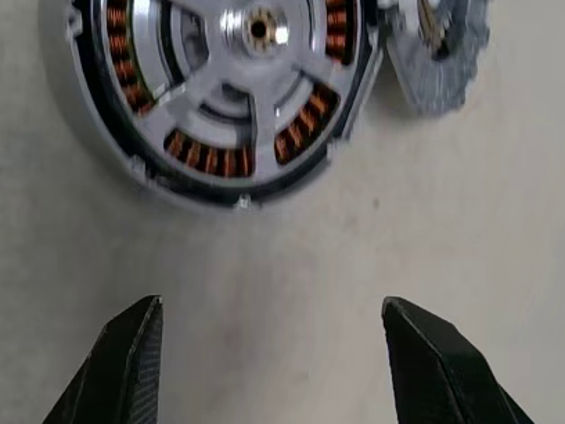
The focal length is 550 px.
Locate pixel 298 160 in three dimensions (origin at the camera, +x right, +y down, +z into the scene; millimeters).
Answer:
(4, -14, 153)

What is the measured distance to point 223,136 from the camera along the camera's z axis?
137mm

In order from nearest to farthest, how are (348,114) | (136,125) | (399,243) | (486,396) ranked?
(486,396) < (136,125) < (348,114) < (399,243)

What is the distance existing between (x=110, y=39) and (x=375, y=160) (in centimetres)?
12.6

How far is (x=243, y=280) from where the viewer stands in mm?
183

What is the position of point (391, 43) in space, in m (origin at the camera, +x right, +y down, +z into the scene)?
(0.033, -0.051, 0.173)

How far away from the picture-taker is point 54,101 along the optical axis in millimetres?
129

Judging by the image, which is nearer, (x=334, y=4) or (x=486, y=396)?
(x=486, y=396)

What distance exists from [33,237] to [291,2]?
3.47 inches

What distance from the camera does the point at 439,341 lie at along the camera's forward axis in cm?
8.5

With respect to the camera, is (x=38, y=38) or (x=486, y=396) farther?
(x=38, y=38)

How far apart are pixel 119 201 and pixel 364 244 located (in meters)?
0.11

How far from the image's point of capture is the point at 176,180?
0.13m

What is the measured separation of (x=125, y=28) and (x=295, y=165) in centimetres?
6.0

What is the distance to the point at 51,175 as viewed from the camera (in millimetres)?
131

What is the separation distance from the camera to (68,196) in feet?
0.44

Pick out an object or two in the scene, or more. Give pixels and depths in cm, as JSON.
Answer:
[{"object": "housing", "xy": [227, 42], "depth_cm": 13.1}]

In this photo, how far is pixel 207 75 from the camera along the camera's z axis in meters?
0.13
